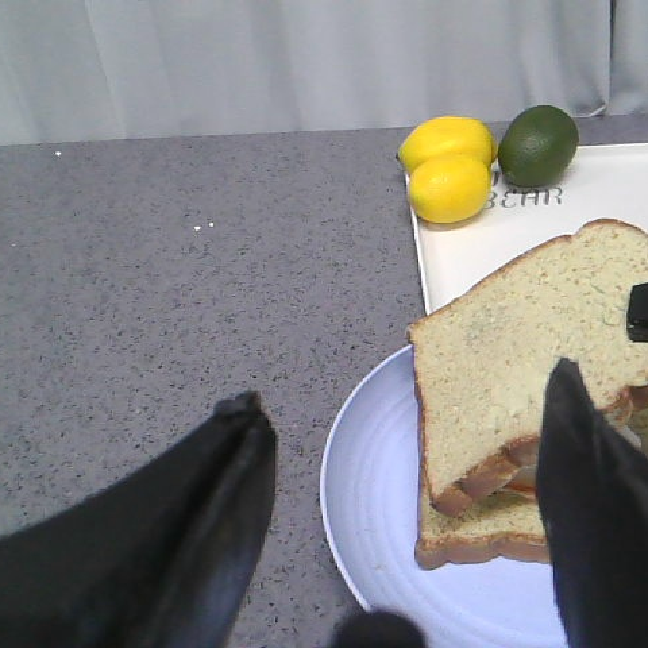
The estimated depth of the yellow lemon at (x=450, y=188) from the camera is 53.8 centimeters.
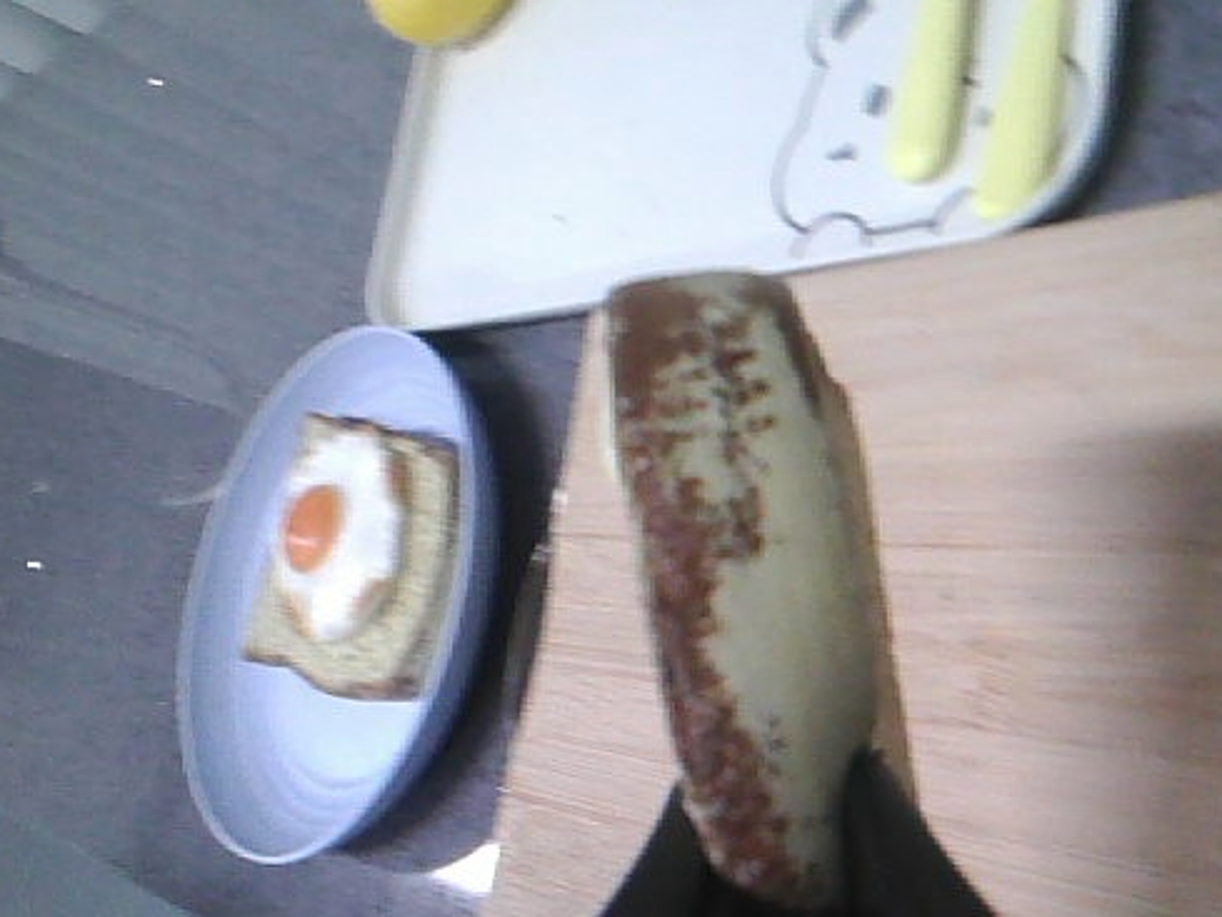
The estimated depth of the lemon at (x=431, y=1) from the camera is 55.8 centimeters.
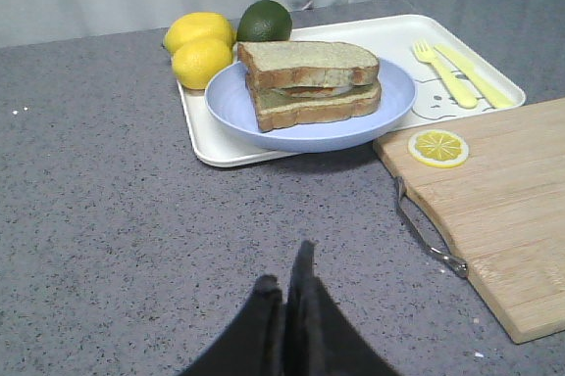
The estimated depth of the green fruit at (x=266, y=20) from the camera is 59.7 centimeters.
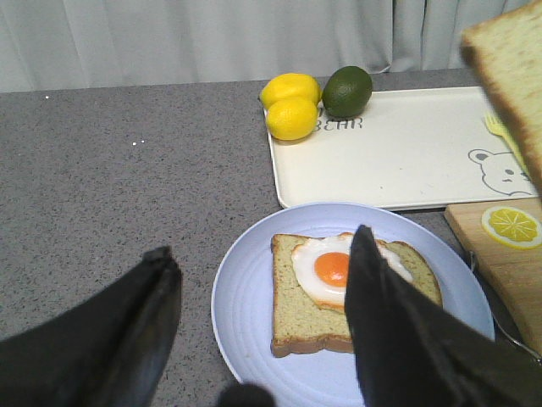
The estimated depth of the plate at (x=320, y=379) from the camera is 31.8 centimeters.
